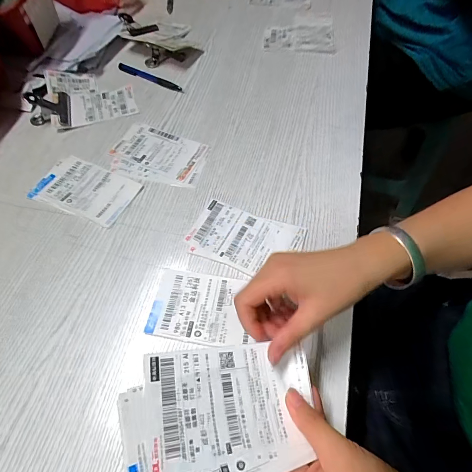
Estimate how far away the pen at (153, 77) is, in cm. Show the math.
Edges: (118, 65), (182, 90)
Physical span across the view ≈ 12.1 cm
Span in pixels = √((182 - 118)² + (90 - 65)²) = 69 px
Focal length ≈ 310 px
Distance from the camera = focal length × physical span / span in pixels = 310 × 12.1 / 69 = 54.4 cm
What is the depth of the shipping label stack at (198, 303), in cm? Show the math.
Edges: (145, 323), (253, 341)
Physical span across the view ≈ 11.9 cm
Span in pixels = √((253 - 145)² + (341 - 323)²) = 109 px
Distance from the camera = focal length × physical span / span in pixels = 310 × 11.9 / 109 = 33.8 cm
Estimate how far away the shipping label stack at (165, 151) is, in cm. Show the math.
Edges: (114, 145), (200, 173)
Physical span across the view ≈ 13.2 cm
Span in pixels = √((200 - 114)² + (173 - 145)²) = 90 px
Distance from the camera = focal length × physical span / span in pixels = 310 × 13.2 / 90 = 45.5 cm
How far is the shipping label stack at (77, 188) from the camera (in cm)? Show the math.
Edges: (27, 196), (142, 185)
Physical span across the view ≈ 15.7 cm
Span in pixels = √((142 - 27)² + (196 - 185)²) = 116 px
Distance from the camera = focal length × physical span / span in pixels = 310 × 15.7 / 116 = 42.0 cm
